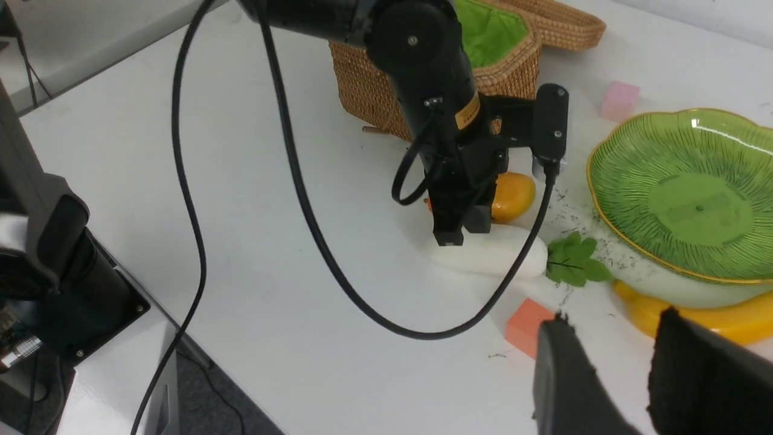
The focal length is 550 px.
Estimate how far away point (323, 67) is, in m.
0.875
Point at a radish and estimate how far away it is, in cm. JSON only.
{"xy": [486, 257], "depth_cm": 55.6}
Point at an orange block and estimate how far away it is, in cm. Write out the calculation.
Pixel: (527, 323)
Edges: (515, 347), (541, 305)
Apparent size = sqrt((541 - 515)**2 + (347 - 305)**2) = 49 px
True size ~ 4.8 cm
Distance = focal length * true size / apparent size = 550 * 4.8 / 49 = 53.9 cm
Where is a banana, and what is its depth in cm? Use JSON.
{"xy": [737, 320], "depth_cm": 48.5}
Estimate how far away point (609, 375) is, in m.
0.503
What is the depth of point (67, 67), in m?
0.995
